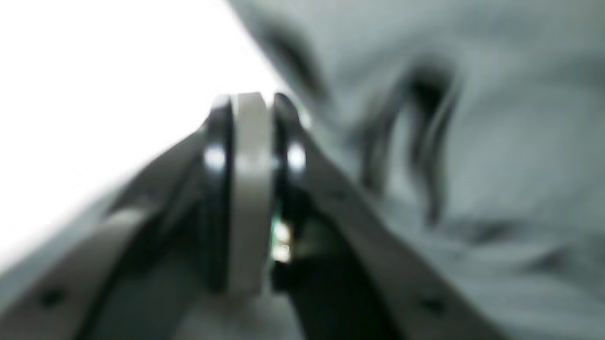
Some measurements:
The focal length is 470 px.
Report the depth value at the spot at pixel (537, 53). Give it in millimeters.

180 millimeters

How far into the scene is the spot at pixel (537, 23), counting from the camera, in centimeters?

17.9 centimeters

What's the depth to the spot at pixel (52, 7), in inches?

5.7 inches

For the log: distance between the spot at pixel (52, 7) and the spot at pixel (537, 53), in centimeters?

16.9 centimeters

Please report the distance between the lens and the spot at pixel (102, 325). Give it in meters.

0.062 meters

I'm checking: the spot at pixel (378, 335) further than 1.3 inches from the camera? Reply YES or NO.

YES

